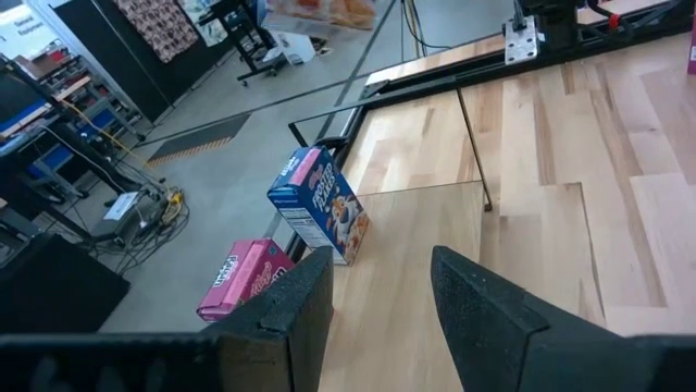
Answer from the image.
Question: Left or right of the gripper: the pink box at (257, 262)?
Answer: left

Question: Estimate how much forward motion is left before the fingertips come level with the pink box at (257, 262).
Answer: approx. 0.154 meters

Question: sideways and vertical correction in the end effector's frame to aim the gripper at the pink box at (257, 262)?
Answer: left 0.087 meters, down 0.090 meters

